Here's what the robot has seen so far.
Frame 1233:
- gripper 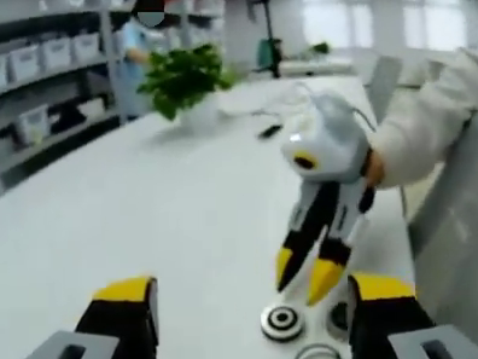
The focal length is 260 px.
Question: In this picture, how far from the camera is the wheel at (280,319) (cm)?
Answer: 22 centimetres.

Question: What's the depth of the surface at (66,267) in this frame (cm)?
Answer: The depth is 34 centimetres.

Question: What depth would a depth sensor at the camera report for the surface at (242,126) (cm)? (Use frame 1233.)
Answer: About 87 centimetres from the camera.

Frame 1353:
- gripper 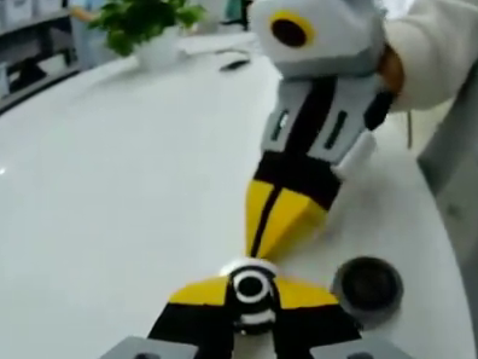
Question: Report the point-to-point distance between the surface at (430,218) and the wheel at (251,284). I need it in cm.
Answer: The distance is about 15 centimetres.

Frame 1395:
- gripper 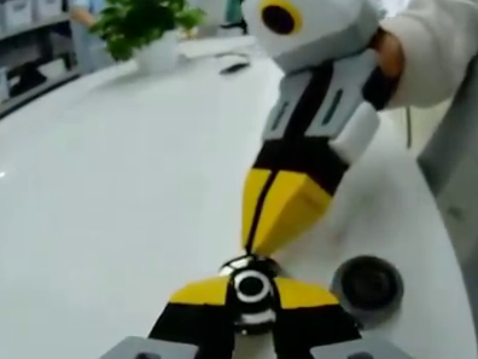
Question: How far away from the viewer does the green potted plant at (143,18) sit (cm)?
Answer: The depth is 59 centimetres.

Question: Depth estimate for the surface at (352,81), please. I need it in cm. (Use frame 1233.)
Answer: Somewhere near 145 centimetres.

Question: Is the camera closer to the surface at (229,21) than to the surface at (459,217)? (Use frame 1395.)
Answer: no

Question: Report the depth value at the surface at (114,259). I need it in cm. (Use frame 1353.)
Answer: I'd estimate 17 centimetres.

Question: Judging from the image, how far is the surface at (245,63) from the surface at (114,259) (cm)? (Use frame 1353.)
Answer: I get 62 centimetres.

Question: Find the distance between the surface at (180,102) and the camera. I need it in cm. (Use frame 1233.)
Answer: The depth is 81 centimetres.

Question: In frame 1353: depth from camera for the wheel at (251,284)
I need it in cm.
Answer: 13 centimetres or so.

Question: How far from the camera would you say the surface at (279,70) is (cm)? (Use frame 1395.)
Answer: Its depth is about 59 centimetres.

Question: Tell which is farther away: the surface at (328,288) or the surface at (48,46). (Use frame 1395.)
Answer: The surface at (48,46) is the farther one.

